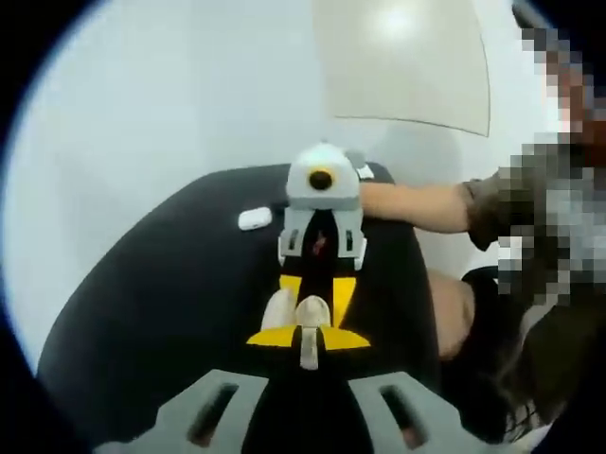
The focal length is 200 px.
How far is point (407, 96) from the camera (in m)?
0.459
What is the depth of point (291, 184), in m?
0.206
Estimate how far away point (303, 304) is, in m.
0.152
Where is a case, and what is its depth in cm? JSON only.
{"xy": [255, 219], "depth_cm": 32.5}
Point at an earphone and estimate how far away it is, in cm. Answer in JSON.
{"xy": [313, 310], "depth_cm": 14.6}
